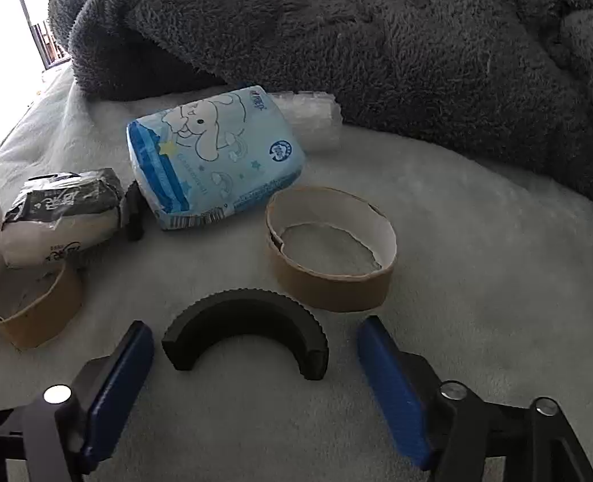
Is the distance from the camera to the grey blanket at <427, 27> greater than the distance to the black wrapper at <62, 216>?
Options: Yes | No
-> Yes
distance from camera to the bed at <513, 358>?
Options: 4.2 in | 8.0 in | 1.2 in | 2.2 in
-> 4.2 in
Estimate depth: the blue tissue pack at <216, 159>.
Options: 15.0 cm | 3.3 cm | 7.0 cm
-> 15.0 cm
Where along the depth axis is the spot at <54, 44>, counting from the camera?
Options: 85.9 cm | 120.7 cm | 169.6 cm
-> 169.6 cm
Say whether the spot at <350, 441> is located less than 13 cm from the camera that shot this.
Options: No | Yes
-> Yes
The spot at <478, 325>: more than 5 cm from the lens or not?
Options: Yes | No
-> Yes
